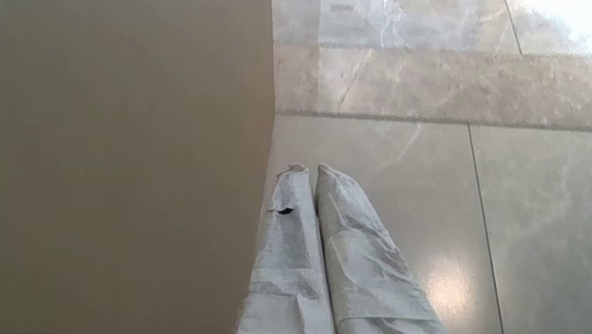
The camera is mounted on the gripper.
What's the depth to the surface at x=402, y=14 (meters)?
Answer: 1.41 meters
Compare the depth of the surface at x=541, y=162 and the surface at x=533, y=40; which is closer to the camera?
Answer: The surface at x=541, y=162
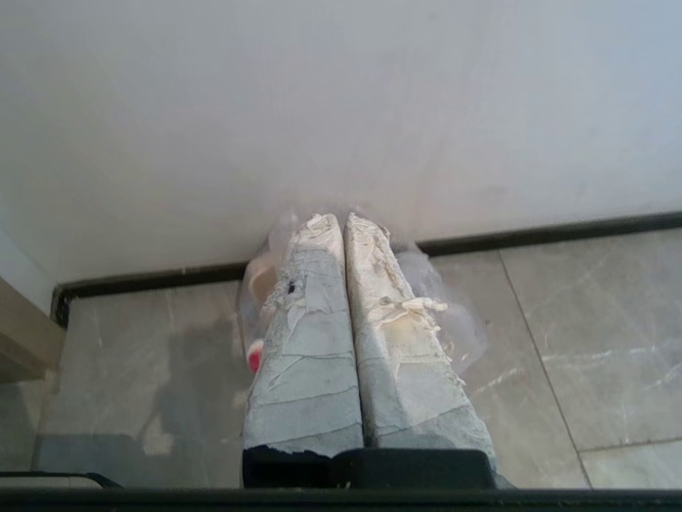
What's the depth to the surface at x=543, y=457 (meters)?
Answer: 0.70 meters
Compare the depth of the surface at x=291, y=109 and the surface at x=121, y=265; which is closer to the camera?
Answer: The surface at x=291, y=109
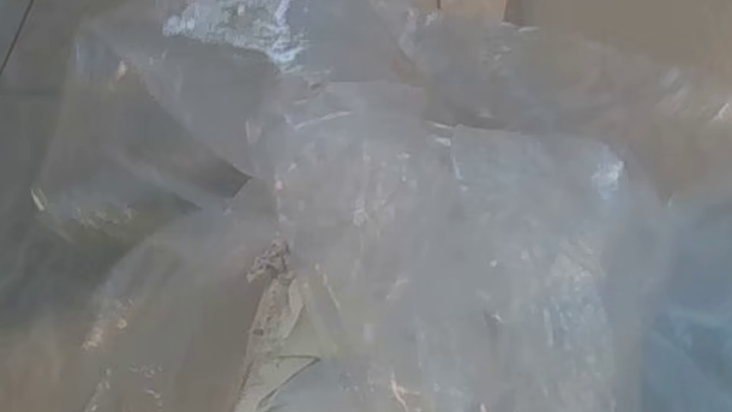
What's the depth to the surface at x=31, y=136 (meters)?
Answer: 0.98 meters
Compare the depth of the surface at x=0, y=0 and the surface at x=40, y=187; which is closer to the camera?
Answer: The surface at x=40, y=187
